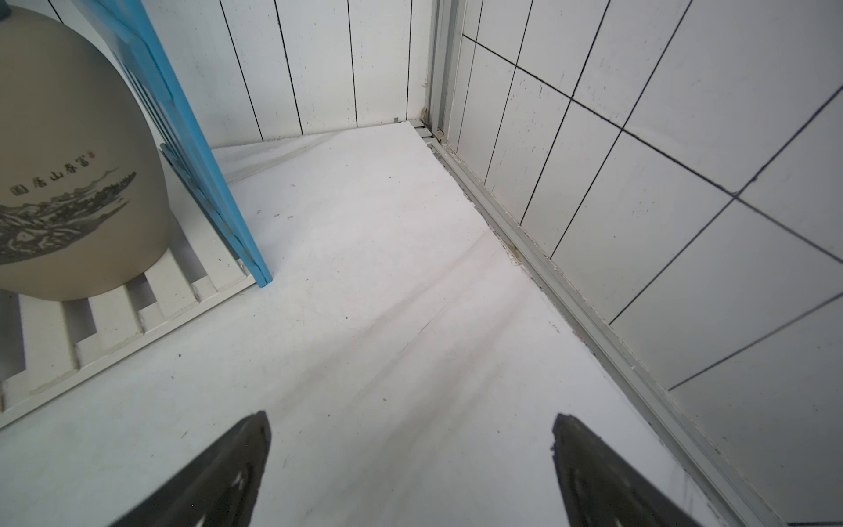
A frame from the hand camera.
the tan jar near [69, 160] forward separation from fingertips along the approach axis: 7.9cm
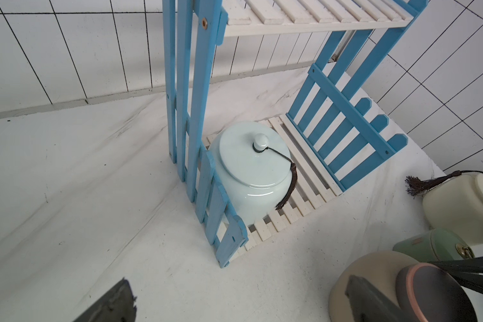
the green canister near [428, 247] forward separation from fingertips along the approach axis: 19.4cm
